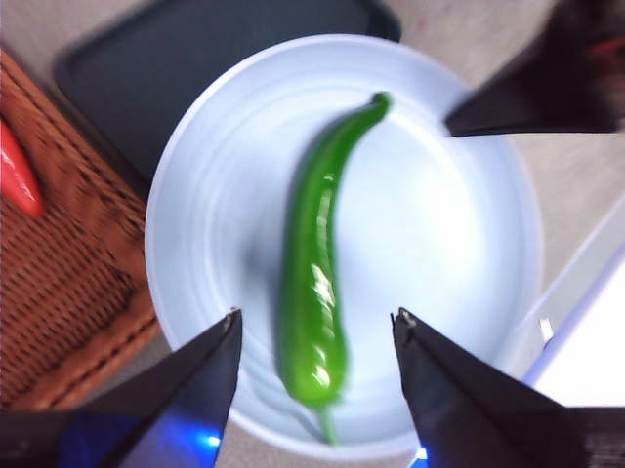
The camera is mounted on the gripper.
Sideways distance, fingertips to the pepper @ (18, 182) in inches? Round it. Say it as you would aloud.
eight inches to the left

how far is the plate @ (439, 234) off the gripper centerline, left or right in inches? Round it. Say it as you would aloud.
three inches to the right

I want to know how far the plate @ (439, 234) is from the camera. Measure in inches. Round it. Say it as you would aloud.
ten inches

